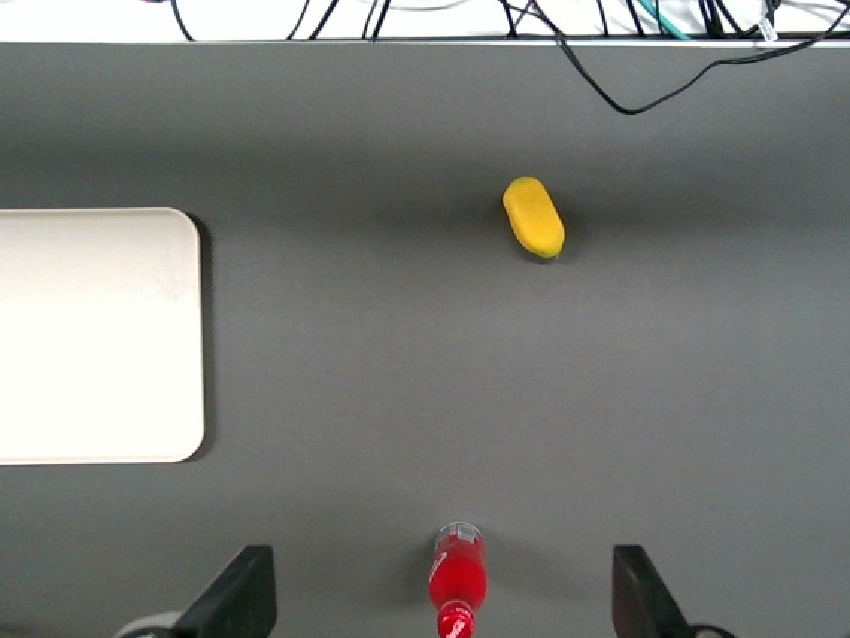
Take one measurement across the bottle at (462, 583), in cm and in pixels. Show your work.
True span ≈ 4.9 cm
Edges: (428, 583), (485, 583)
Span in the image = 485 − 428 = 57 px
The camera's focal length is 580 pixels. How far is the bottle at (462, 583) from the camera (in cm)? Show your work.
Depth = focal length × true span ÷ span in the image = 580 × 4.9 ÷ 57 = 49.9 cm
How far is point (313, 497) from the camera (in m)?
0.61
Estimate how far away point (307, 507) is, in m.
0.61
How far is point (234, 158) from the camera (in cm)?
60.3
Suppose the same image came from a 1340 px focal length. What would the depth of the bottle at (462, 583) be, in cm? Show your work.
Depth = focal length × true span ÷ span in the image = 1340 × 4.9 ÷ 57 = 115.2 cm
